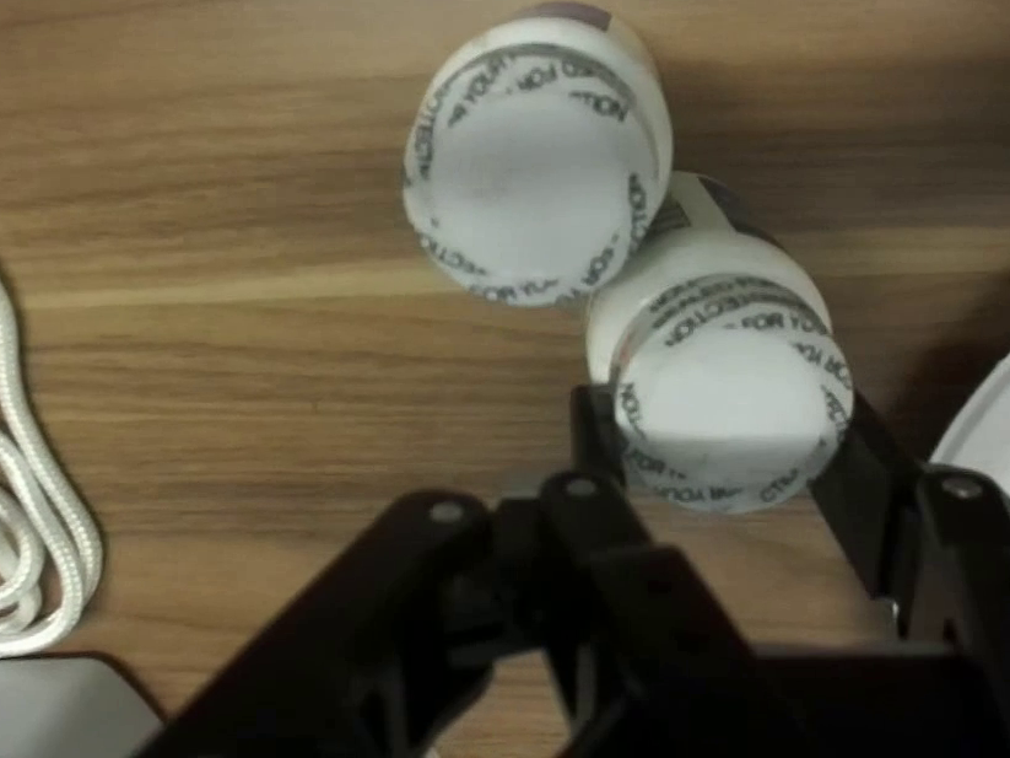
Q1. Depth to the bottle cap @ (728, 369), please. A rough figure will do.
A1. It's about 15 cm away.

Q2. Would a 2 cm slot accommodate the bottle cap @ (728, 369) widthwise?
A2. No.

